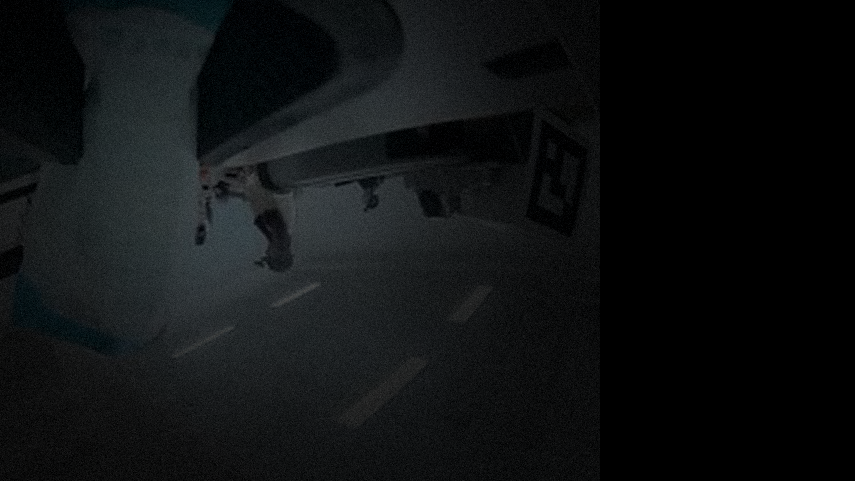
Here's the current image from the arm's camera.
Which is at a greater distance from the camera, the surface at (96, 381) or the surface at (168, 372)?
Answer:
the surface at (168, 372)
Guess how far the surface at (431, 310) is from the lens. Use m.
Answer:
approximately 6.81 m
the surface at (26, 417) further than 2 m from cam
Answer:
yes
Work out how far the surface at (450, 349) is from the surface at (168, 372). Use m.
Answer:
approximately 4.69 m
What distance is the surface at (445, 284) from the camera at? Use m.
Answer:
approximately 7.08 m
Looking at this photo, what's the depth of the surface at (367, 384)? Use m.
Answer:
approximately 4.84 m
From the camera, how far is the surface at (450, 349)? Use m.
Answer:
approximately 5.35 m
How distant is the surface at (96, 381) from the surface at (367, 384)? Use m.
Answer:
approximately 3.61 m
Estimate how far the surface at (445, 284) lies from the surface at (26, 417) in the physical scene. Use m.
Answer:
approximately 8.28 m
